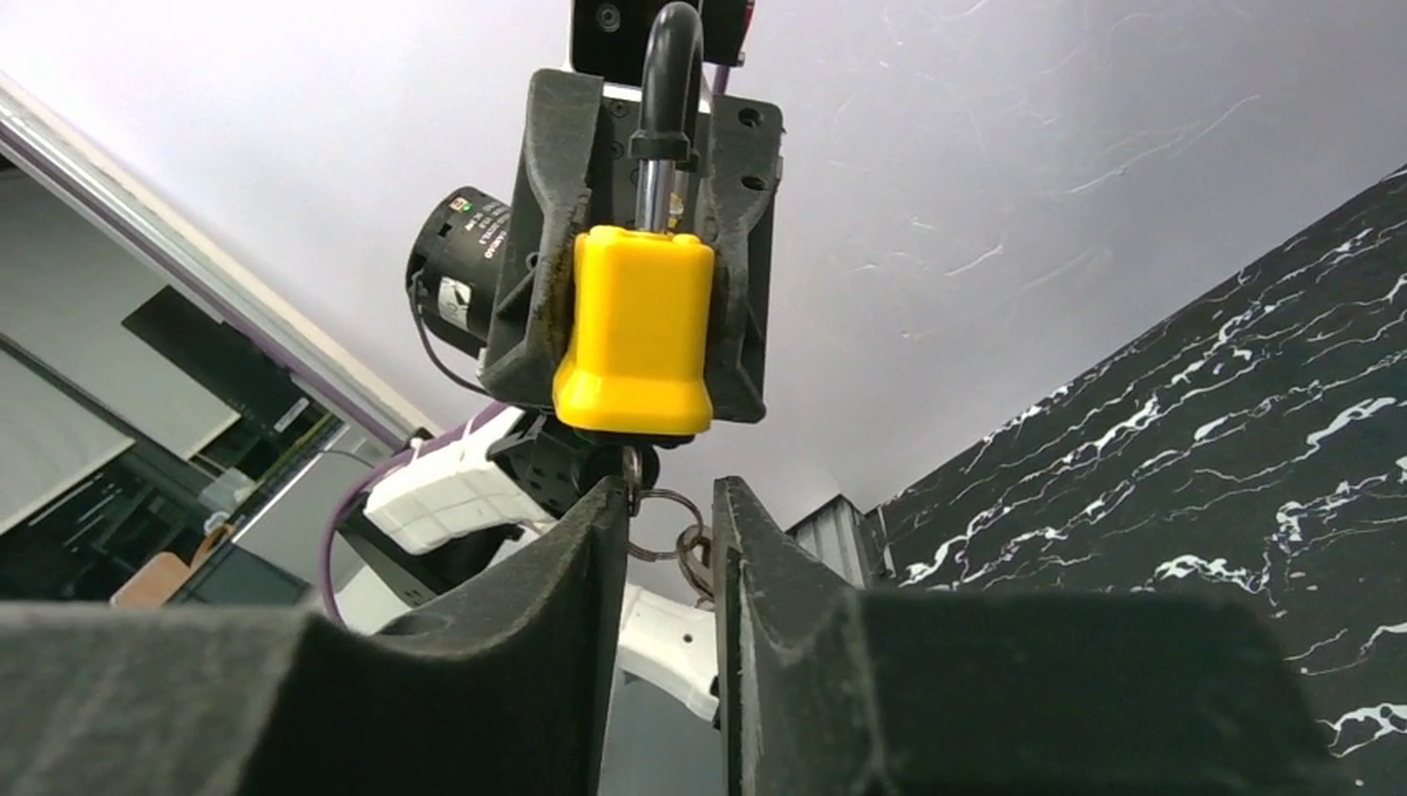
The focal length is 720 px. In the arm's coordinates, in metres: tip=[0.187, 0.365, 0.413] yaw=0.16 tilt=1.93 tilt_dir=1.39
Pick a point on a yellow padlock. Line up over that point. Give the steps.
Yellow padlock: at (628, 385)
Where the gripper would land: (666, 490)
Gap right in the picture ≈ 0.014 m, ignoring height (the point only appears left of the landing spot because of the viewpoint)
Gap up in the picture ≈ -0.014 m, ignoring height (the point only appears above the landing spot because of the viewpoint)
Picture right, in the arm's axes = (cos(yaw), sin(yaw)) = (cos(0.16), sin(0.16)) = (0.987, 0.159)
Picture up, in the arm's axes = (-sin(yaw), cos(yaw)) = (-0.159, 0.987)
Move = gap right × picture right + gap up × picture up = 0.014 × (0.987, 0.159) + (-0.014) × (-0.159, 0.987) = (0.016, -0.012) m
New position = tip + move = (0.187, 0.365) + (0.016, -0.012) = (0.203, 0.353) m
Length of the move = √(0.016² + (-0.012)²) = 0.02000 m
Lined up before moving (within 0.02 m)? 0.02000 ≥ 0.02, so no
